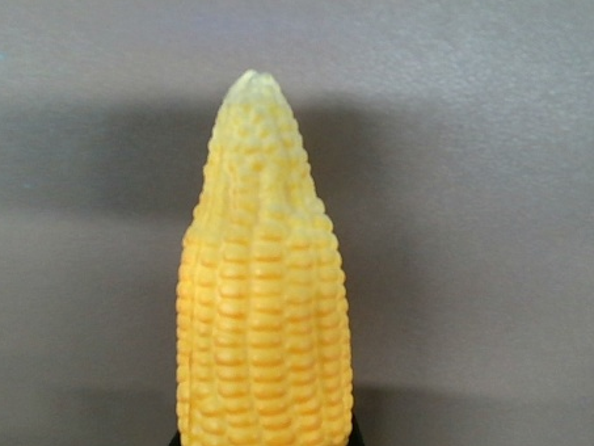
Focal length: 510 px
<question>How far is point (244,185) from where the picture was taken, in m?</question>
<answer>roughly 0.113 m</answer>
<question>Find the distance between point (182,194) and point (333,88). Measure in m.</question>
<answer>roughly 0.050 m</answer>
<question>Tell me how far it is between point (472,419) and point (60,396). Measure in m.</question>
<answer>roughly 0.128 m</answer>
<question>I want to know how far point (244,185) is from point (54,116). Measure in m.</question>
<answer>roughly 0.065 m</answer>
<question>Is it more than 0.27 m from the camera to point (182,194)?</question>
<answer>nope</answer>
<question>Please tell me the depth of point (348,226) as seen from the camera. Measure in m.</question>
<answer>roughly 0.141 m</answer>
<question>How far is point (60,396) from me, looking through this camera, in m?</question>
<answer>roughly 0.159 m</answer>
